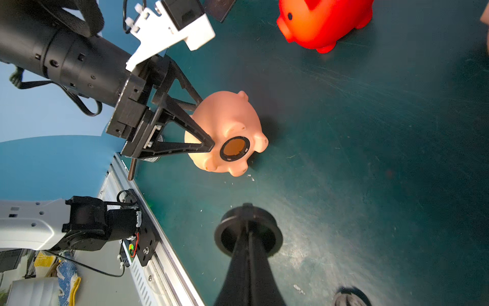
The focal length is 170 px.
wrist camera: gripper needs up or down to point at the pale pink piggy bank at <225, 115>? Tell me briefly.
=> Move the hand up.
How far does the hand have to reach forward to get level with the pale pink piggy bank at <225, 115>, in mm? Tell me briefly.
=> About 150 mm.
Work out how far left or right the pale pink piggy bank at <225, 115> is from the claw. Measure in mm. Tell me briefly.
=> Roughly 25 mm left.
